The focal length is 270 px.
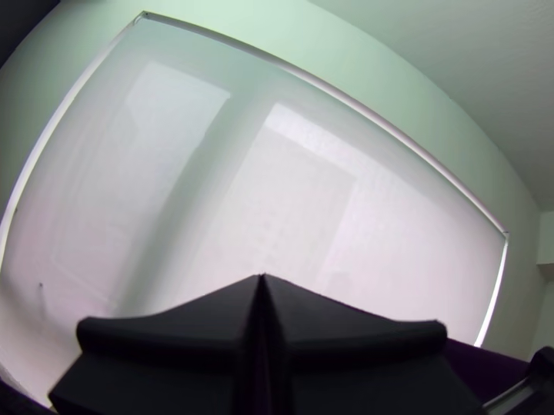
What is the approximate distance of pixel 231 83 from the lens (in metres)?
0.73

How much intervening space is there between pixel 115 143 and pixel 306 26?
761 millimetres

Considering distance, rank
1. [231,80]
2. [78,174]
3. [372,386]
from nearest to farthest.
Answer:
[372,386], [78,174], [231,80]

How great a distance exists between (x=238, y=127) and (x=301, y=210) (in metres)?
0.29

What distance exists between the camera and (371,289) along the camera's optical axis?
73.6cm

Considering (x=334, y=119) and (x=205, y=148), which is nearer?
(x=205, y=148)

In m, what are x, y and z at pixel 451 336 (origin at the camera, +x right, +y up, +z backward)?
(0.698, -0.499, -0.789)

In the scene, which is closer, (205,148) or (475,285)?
(205,148)

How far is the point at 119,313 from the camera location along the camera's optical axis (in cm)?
57.4

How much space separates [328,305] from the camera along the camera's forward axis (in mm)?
63

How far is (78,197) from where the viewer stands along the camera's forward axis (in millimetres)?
587

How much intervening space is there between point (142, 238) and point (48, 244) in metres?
0.31

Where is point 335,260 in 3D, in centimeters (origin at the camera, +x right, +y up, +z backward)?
(16.6, -14.7, -72.4)

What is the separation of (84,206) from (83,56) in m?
0.55

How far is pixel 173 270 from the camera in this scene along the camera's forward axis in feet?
2.06

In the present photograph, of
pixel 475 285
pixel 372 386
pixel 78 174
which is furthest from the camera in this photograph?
pixel 475 285

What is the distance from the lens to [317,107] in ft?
2.55

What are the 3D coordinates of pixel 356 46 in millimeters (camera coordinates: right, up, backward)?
(309, 606, -837)

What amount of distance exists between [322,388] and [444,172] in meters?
1.05

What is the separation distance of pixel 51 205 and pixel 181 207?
0.41m

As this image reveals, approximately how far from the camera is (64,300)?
53.5 cm

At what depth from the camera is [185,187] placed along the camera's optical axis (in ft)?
2.18

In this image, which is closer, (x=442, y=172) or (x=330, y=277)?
(x=330, y=277)
